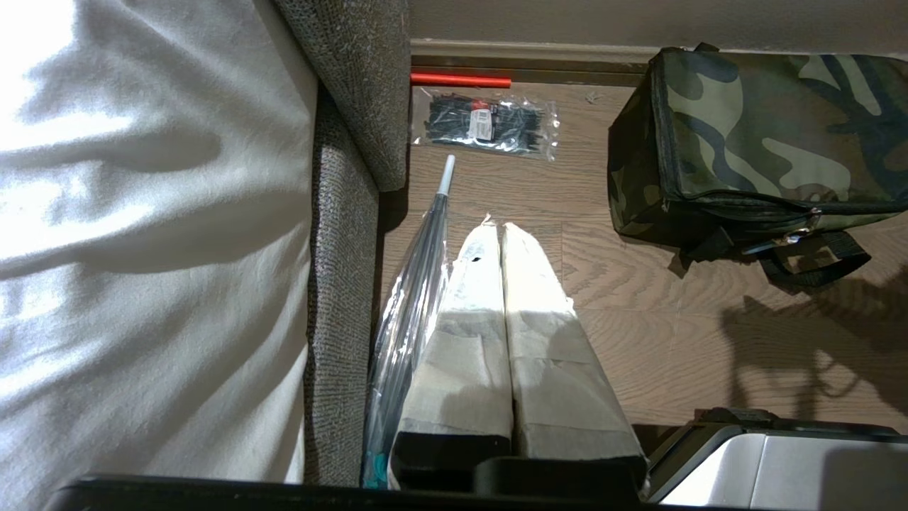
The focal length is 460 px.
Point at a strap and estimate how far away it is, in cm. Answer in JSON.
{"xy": [843, 245], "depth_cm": 55.7}
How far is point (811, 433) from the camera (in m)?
0.390
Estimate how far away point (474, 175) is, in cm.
72.8
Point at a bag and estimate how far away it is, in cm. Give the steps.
Pixel: (757, 139)
Edges: (752, 254), (766, 55)
Apparent span = sqrt((766 - 752)^2 + (254 - 55)^2) = 199 px
Real span ≈ 25.5 cm
Distance = focal length * real span / apparent span = 460 * 25.5 / 199 = 58.9 cm
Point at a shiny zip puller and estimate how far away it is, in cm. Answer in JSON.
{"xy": [792, 236], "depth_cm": 56.9}
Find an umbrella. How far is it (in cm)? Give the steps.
Pixel: (414, 299)
Edges: (361, 479), (454, 158)
Apparent span = sqrt((454 - 361)^2 + (479 - 158)^2) = 334 px
Real span ≈ 46.8 cm
Distance = focal length * real span / apparent span = 460 * 46.8 / 334 = 64.5 cm
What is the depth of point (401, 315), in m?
0.631
